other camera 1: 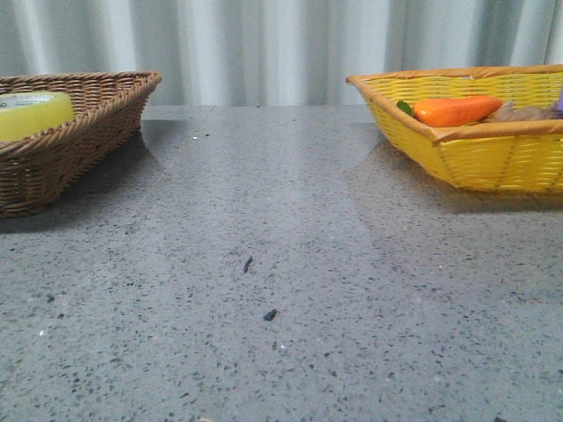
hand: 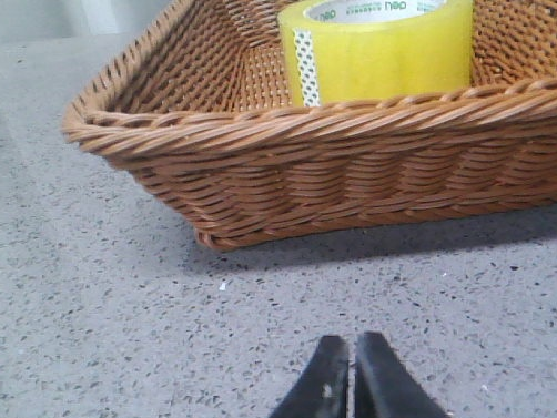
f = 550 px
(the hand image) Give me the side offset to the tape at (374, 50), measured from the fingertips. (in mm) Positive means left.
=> -17
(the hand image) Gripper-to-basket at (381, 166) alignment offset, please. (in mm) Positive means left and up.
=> -14, 28
